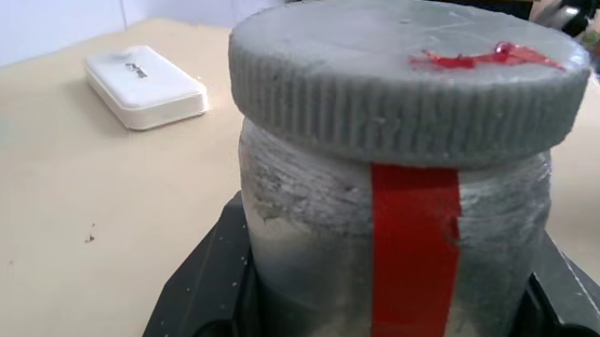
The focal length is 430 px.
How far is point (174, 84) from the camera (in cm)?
45.5
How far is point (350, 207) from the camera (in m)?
0.054
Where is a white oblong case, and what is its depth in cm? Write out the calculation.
Pixel: (144, 88)
Opposite edges: (99, 96), (191, 77)
Apparent span = √((191 - 99)² + (96 - 77)²) = 94 px
Real span ≈ 9.6 cm
Distance = focal length × real span / apparent span = 430 × 9.6 / 94 = 43.9 cm
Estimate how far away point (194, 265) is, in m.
0.065
